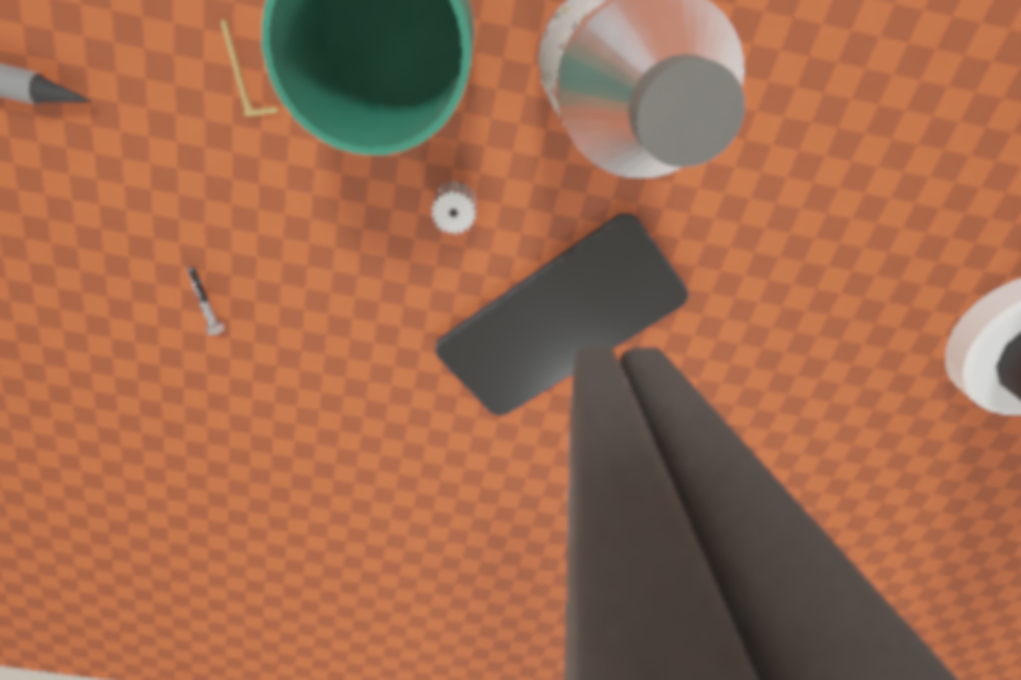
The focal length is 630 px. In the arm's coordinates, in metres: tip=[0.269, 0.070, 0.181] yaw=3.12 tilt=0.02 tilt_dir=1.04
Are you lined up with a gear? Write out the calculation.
Gear: at (455, 207)
Spot straight below the gripper: (523, 98)
Error right in the image ≈ -0.036 m
Error up in the image ≈ -0.052 m
Image right, in the arm's axes = (cos(yaw), sin(yaw)) = (cos(3.12), sin(3.12)) = (-1.000, 0.022)
Image up, in the arm's axes = (-sin(yaw), cos(yaw)) = (-0.022, -1.000)
Move = error right × image right + error up × image up = -0.036 × (-1.000, 0.022) + (-0.052) × (-0.022, -1.000) = (0.037, 0.051) m
Goal = tip + move = (0.269, 0.070) + (0.037, 0.051) = (0.306, 0.121) m
Distance to move = √(0.037² + 0.051²) = 0.063 m
Lined up (within 0.02 m)? 0.063 ≥ 0.02, so no
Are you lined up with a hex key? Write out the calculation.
Hex key: at (240, 78)
Spot straight below the gripper: (523, 98)
Error right in the image ≈ -0.147 m
Error up in the image ≈ 0.011 m
Image right, in the arm's axes = (cos(yaw), sin(yaw)) = (cos(3.12), sin(3.12)) = (-1.000, 0.022)
Image up, in the arm's axes = (-sin(yaw), cos(yaw)) = (-0.022, -1.000)
Move = error right × image right + error up × image up = -0.147 × (-1.000, 0.022) + 0.011 × (-0.022, -1.000) = (0.147, -0.014) m
Goal = tip + move = (0.269, 0.070) + (0.147, -0.014) = (0.416, 0.056) m
Distance to move = √(0.147² + (-0.014)²) = 0.148 m
Lined up (within 0.02 m)? 0.148 ≥ 0.02, so no
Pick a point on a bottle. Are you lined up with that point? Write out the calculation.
Bottle: at (667, 98)
Spot straight below the gripper: (523, 98)
Error right in the image ≈ 0.030 m
Error up in the image ≈ 0.027 m
Image right, in the arm's axes = (cos(yaw), sin(yaw)) = (cos(3.12), sin(3.12)) = (-1.000, 0.022)
Image up, in the arm's axes = (-sin(yaw), cos(yaw)) = (-0.022, -1.000)
Move = error right × image right + error up × image up = 0.030 × (-1.000, 0.022) + 0.027 × (-0.022, -1.000) = (-0.031, -0.026) m
Goal = tip + move = (0.269, 0.070) + (-0.031, -0.026) = (0.238, 0.044) m
Distance to move = √((-0.031)² + (-0.026)²) = 0.040 m
Lined up (within 0.02 m)? 0.040 ≥ 0.02, so no
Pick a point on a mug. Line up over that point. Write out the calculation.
Mug: at (359, 32)
Spot straight below the gripper: (523, 98)
Error right in the image ≈ -0.084 m
Error up in the image ≈ 0.033 m
Image right, in the arm's axes = (cos(yaw), sin(yaw)) = (cos(3.12), sin(3.12)) = (-1.000, 0.022)
Image up, in the arm's axes = (-sin(yaw), cos(yaw)) = (-0.022, -1.000)
Move = error right × image right + error up × image up = -0.084 × (-1.000, 0.022) + 0.033 × (-0.022, -1.000) = (0.083, -0.035) m
Goal = tip + move = (0.269, 0.070) + (0.083, -0.035) = (0.352, 0.035) m
Distance to move = √(0.083² + (-0.035)²) = 0.090 m
Lined up to begin with (within 0.02 m)? 0.090 ≥ 0.02, so no
